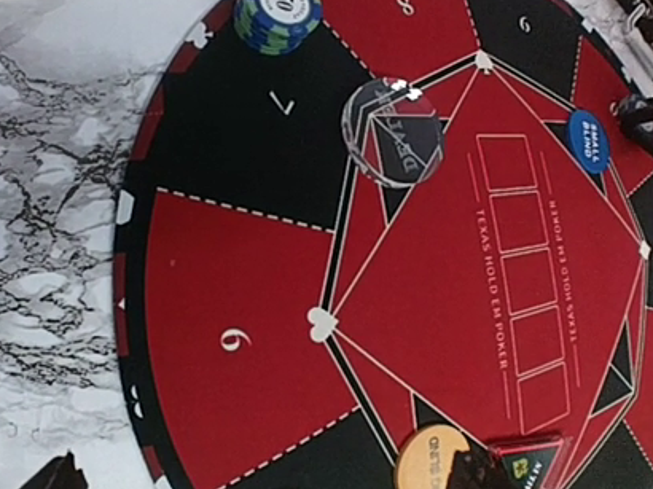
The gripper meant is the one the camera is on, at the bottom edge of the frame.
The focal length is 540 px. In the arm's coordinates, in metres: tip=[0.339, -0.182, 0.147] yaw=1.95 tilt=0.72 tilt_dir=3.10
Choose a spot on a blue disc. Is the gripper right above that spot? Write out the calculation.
Blue disc: pixel (588, 139)
Where the gripper would land: (159, 396)
Error right in the image ≈ 0.299 m
Error up in the image ≈ 0.149 m
Image right, in the arm's axes = (cos(yaw), sin(yaw)) = (cos(1.95), sin(1.95)) = (-0.370, 0.929)
Image up, in the arm's axes = (-sin(yaw), cos(yaw)) = (-0.929, -0.370)
Move = error right · image right + error up · image up = 0.299 · (-0.370, 0.929) + 0.149 · (-0.929, -0.370) = (-0.249, 0.223) m
Target = tip + move = (0.339, -0.182) + (-0.249, 0.223) = (0.090, 0.041) m
Distance to move = √((-0.249)² + 0.223²) = 0.334 m
Lined up (within 0.02 m)? 0.334 ≥ 0.02, so no
